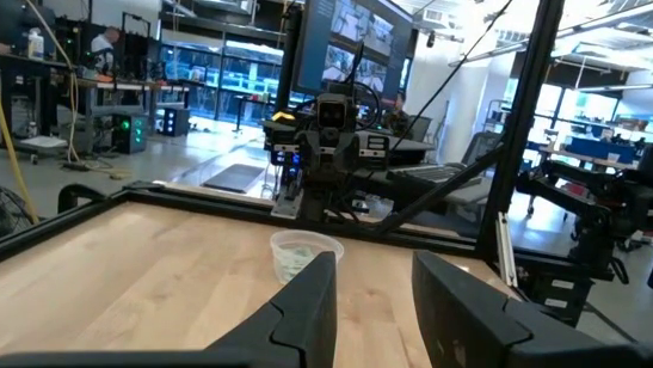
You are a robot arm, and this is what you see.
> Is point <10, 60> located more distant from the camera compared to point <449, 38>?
no
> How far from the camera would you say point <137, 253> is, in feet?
1.8
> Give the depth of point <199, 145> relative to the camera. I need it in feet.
16.5
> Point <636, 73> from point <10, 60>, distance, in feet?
21.6
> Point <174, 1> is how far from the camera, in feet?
16.2
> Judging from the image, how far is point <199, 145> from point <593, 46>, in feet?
16.1
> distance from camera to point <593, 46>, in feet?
14.6
